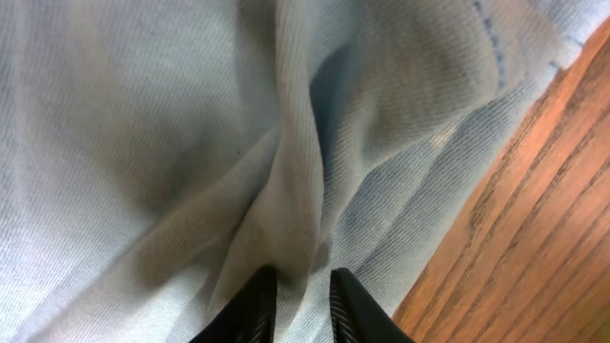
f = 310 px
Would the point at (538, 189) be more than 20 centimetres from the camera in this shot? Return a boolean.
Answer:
False
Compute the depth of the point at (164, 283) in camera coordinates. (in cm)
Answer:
9.8 centimetres
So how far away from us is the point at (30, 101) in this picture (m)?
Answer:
0.073 metres
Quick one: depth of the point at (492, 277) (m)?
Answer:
0.118 metres
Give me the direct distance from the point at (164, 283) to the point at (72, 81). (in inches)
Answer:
2.5 inches
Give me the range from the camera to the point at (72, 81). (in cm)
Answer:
7.3 centimetres
